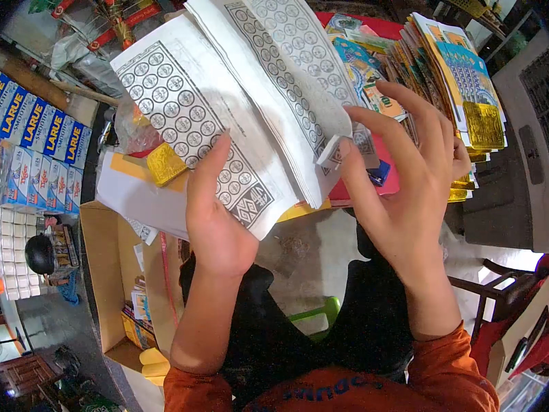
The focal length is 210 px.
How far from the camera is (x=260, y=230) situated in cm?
20.3

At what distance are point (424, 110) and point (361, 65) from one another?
228 mm

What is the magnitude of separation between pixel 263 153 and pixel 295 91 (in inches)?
2.46

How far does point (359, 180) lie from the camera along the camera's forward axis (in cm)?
14.8

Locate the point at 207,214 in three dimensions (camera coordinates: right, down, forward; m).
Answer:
(-0.047, 0.006, 0.145)

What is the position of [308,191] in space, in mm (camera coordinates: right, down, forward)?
(30, -13, 186)

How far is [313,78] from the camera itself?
15.5 cm

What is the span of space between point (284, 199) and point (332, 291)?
64.4 centimetres

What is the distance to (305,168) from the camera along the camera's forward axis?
177 mm

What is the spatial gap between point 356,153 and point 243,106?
9.2cm

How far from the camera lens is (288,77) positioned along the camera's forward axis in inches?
6.23

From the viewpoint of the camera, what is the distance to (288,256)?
745mm

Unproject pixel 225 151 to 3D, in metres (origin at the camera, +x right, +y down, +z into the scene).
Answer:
(-0.035, -0.038, 0.142)

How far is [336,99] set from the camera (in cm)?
16.4

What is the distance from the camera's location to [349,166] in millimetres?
150

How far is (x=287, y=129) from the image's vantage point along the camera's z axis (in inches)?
6.23
